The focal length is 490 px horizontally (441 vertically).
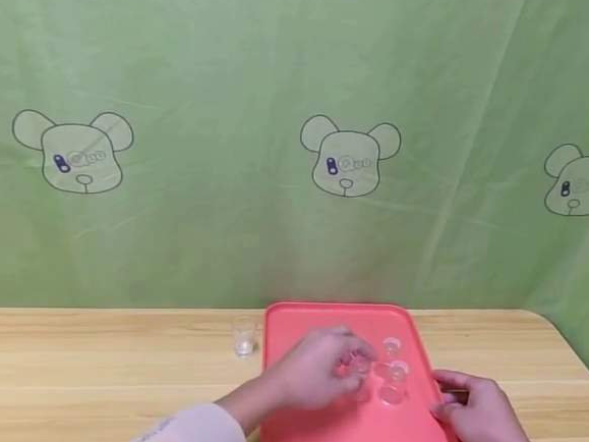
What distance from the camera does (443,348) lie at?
0.702m

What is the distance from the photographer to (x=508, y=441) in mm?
470

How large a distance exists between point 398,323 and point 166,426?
0.409 meters

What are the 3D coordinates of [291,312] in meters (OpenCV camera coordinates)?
(-0.003, 0.150, 0.728)

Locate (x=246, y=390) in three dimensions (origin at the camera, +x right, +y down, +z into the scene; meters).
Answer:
(-0.045, 0.180, 0.472)

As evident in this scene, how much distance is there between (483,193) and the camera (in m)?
0.647

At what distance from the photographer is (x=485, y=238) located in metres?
0.696

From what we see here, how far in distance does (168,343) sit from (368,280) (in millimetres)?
304

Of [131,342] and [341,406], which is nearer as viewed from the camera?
[341,406]

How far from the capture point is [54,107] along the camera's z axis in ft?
1.764

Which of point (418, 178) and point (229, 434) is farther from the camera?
point (418, 178)

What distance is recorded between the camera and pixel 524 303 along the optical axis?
76.4 cm

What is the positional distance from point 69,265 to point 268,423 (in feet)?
1.139

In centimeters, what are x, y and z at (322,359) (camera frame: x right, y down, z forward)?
(3.0, 15.9, 50.7)

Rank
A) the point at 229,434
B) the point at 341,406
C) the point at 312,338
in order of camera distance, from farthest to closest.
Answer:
the point at 341,406 > the point at 312,338 > the point at 229,434

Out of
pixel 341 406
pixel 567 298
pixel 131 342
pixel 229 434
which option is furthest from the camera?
pixel 567 298

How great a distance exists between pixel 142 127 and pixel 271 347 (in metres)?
0.353

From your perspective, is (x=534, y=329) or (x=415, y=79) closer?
(x=415, y=79)

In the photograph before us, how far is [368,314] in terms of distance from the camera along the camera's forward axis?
0.732 meters

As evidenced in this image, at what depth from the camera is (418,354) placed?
0.666 m

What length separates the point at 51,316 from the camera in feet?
2.189

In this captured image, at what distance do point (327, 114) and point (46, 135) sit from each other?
1.037ft

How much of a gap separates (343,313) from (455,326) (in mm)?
177
